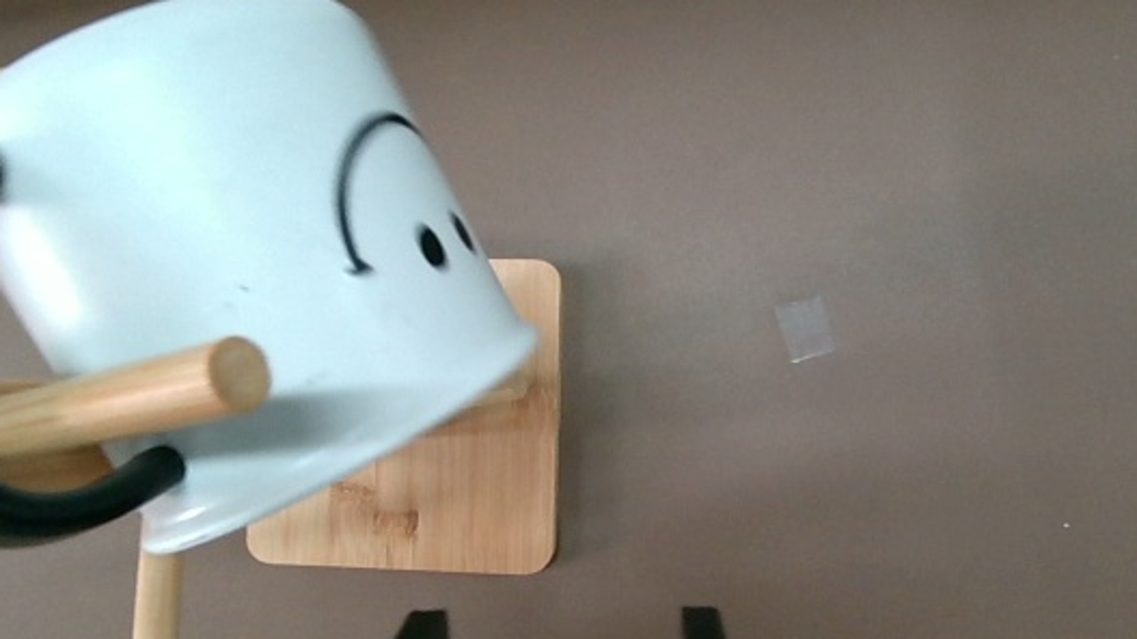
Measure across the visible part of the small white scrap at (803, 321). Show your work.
Actual size ≈ 3.0 cm
Edges: (797, 300), (815, 355)
Size in pixels = √((815 - 797)² + (355 - 300)²) = 58 px
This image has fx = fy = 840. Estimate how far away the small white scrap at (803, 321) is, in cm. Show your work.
Distance from the camera = focal length × actual size / size in pixels = 840 × 3.0 / 58 = 43.4 cm
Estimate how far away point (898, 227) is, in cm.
42.6
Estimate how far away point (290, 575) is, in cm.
43.6
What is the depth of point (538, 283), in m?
0.43
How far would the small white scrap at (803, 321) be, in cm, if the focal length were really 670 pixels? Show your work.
Distance from the camera = focal length × actual size / size in pixels = 670 × 3.0 / 58 = 34.7 cm
